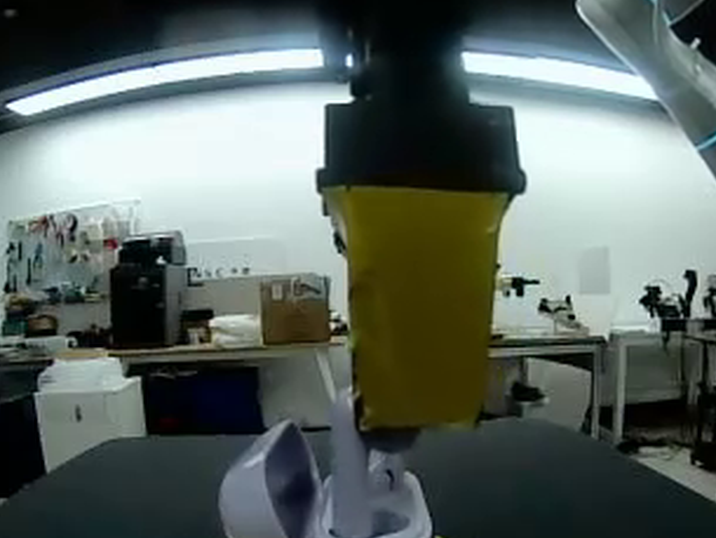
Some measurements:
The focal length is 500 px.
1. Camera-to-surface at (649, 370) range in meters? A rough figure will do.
3.0
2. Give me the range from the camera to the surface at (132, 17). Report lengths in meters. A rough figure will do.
2.8
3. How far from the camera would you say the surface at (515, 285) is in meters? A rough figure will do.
2.6
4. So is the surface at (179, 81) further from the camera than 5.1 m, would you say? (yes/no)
no
